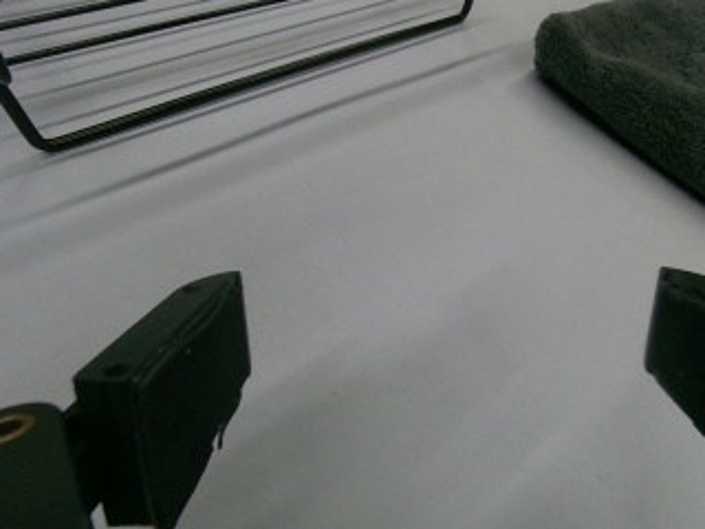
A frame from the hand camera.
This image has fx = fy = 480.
Looking through the camera, the surface at x=452, y=228 is about 6.5 in away.
The image puts the surface at x=168, y=406 at a depth of 2.7 in.
The segment joining the surface at x=168, y=406 and the surface at x=318, y=320 has a length of 3.0 in.
The surface at x=265, y=340 appears at a camera distance of 5.4 in.
The camera is separated from the surface at x=153, y=153 by 6.9 in.
